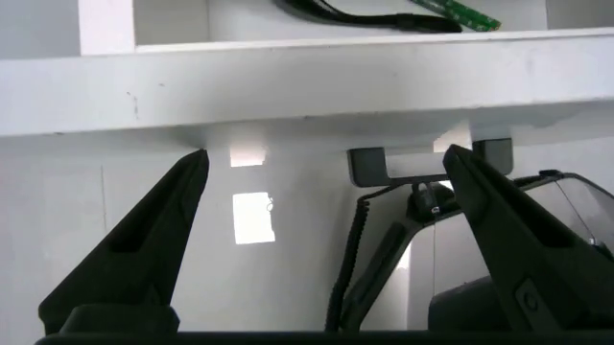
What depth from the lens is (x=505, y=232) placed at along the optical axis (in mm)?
89

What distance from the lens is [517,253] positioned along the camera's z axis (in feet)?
0.27
